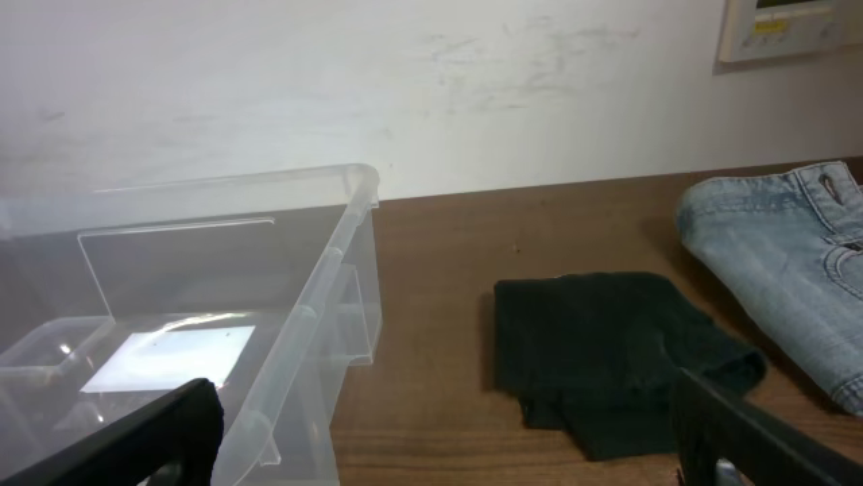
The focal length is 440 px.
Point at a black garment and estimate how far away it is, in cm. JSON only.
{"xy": [600, 351], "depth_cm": 28.6}
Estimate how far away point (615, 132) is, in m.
0.584
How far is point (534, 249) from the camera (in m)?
0.469
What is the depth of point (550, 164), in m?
0.607
